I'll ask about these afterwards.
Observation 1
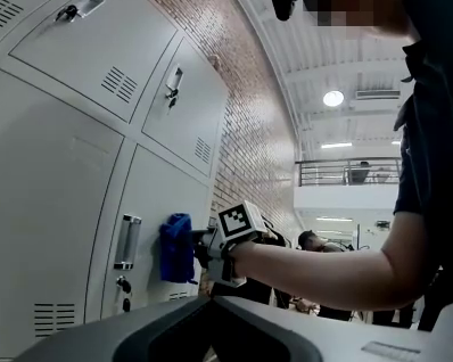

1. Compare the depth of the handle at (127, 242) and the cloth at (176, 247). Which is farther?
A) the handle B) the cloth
B)
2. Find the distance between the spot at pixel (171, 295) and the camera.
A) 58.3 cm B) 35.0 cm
B)
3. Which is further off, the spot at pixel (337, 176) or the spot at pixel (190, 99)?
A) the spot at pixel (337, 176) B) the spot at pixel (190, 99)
A)
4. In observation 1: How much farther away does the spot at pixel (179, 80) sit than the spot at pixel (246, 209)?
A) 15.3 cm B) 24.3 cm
A)
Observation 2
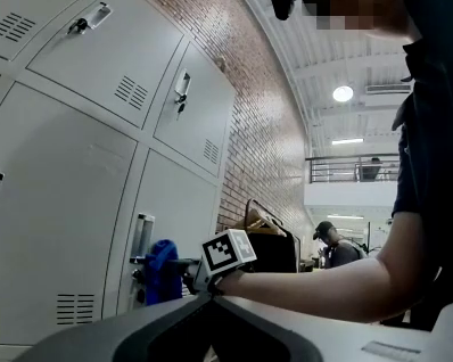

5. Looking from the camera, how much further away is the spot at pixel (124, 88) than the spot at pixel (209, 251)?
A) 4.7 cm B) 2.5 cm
A)
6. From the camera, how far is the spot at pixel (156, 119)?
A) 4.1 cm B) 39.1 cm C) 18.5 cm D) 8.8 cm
B)
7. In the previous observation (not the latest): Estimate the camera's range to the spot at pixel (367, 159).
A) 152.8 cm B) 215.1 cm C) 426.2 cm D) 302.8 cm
C)
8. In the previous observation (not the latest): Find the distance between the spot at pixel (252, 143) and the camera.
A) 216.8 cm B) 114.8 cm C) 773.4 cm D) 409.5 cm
A)
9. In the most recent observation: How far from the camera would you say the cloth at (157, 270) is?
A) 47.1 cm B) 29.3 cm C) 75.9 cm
B)
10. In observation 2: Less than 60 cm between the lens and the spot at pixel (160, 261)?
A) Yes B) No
A)
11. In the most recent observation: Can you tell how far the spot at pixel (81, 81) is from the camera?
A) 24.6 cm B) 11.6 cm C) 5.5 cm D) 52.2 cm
A)
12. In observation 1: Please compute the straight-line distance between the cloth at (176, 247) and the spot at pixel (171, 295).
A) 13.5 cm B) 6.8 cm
A)
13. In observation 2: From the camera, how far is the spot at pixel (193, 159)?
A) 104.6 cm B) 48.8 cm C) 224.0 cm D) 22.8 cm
B)
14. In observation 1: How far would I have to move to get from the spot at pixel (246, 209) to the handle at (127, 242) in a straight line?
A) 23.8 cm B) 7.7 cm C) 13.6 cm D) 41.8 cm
A)
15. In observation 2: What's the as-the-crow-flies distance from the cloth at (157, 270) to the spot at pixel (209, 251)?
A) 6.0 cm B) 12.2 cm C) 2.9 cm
B)
